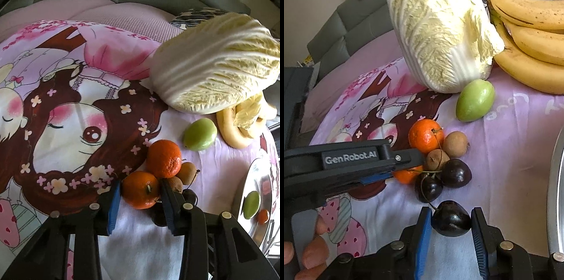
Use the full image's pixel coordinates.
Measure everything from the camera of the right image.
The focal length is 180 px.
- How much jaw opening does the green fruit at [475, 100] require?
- 37 mm
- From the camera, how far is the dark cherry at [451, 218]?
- 112 mm
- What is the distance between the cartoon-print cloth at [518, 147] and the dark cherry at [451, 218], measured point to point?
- 95 mm
